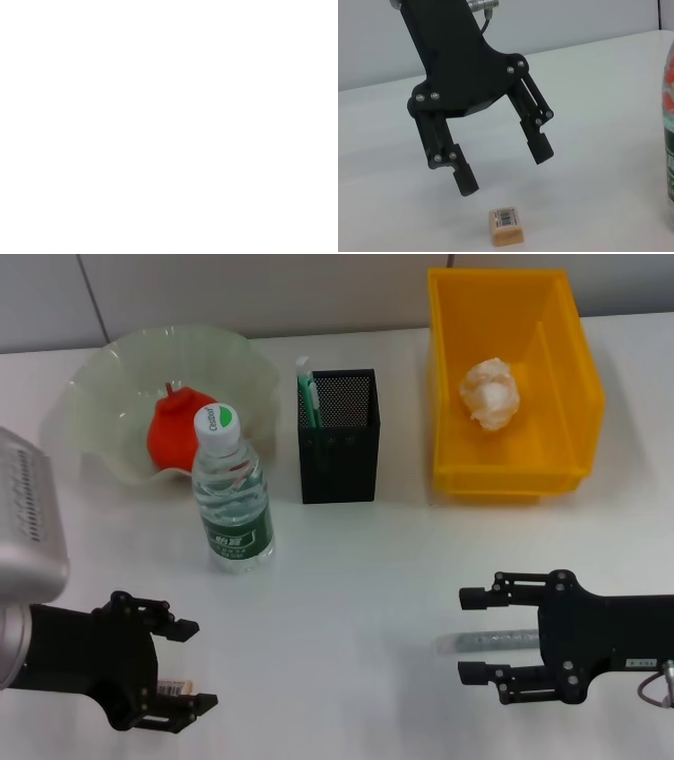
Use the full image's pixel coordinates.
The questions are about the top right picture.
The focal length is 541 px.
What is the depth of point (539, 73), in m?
0.817
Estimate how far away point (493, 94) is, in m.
0.378
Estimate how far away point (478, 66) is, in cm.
38.0
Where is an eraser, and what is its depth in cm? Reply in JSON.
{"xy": [507, 225], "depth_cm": 40.7}
